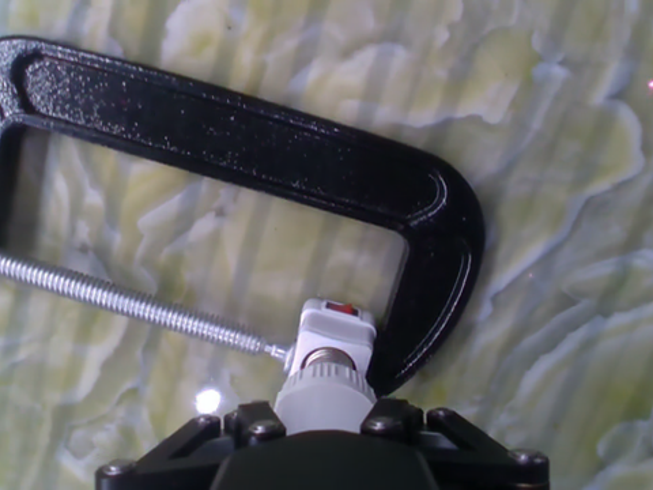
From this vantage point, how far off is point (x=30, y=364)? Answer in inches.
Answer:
Estimated at 14.7 in.
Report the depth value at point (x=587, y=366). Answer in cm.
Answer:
The depth is 35.3 cm.
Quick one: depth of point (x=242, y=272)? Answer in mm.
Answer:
Maybe 352 mm.
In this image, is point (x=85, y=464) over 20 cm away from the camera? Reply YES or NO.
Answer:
YES
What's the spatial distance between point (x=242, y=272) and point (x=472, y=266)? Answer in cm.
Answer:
Straight line: 12.8 cm.
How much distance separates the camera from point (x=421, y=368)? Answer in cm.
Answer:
Close to 35.9 cm.
